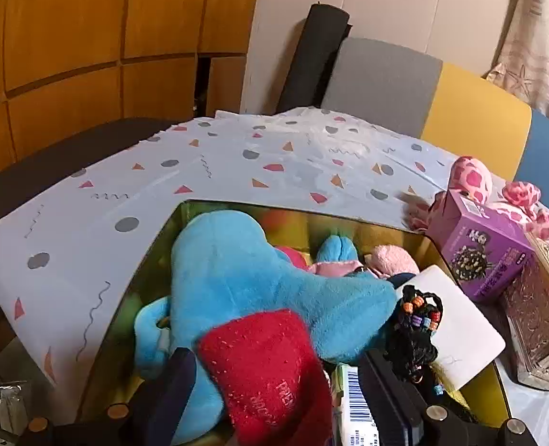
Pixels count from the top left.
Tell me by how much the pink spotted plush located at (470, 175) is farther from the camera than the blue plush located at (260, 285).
about 16.8 centimeters

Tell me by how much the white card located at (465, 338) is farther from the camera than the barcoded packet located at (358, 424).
about 4.7 centimeters

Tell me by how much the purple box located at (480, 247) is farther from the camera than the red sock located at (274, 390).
about 14.4 centimeters

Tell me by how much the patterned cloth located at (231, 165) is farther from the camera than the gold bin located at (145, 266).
about 26.9 centimeters

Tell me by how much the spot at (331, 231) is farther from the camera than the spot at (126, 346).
about 13.2 centimeters

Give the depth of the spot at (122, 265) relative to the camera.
about 26.7 centimeters

